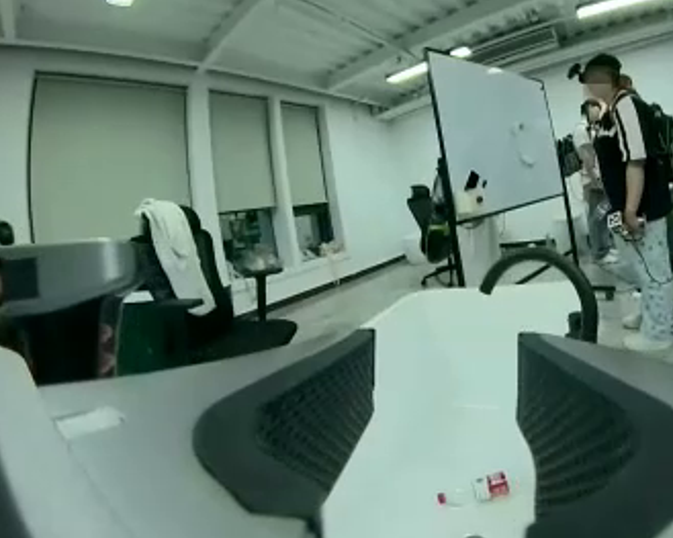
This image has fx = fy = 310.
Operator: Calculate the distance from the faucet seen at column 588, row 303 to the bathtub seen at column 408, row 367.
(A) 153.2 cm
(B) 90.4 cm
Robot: (B) 90.4 cm
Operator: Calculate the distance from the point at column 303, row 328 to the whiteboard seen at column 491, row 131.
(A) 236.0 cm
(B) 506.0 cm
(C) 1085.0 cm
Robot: (A) 236.0 cm
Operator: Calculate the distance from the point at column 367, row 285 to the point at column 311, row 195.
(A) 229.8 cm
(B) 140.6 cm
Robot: (B) 140.6 cm
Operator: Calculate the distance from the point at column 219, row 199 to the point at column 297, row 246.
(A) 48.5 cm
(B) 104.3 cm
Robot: (B) 104.3 cm
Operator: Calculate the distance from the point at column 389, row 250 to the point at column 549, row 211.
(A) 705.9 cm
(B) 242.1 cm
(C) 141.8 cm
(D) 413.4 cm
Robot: (B) 242.1 cm
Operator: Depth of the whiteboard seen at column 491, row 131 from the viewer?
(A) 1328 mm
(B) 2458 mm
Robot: (A) 1328 mm
